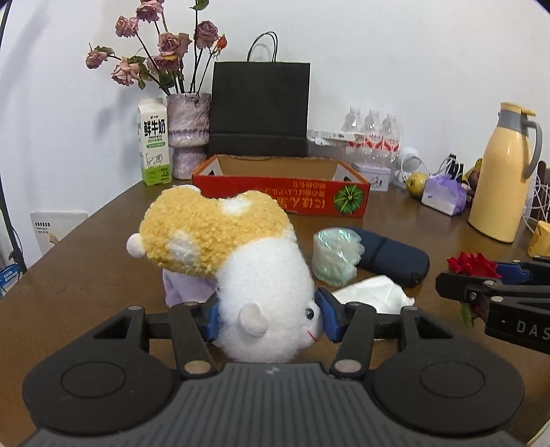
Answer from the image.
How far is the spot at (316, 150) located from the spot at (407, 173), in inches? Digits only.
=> 12.5
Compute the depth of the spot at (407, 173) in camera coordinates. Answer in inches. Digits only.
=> 28.4
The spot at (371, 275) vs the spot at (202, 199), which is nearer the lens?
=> spot at (202, 199)
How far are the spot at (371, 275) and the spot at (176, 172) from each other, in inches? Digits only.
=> 22.7
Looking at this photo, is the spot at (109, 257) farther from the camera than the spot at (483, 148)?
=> no
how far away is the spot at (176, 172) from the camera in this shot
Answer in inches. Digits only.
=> 26.2
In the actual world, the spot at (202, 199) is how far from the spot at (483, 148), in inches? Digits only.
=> 43.0
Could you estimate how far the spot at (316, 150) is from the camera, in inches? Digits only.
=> 26.1
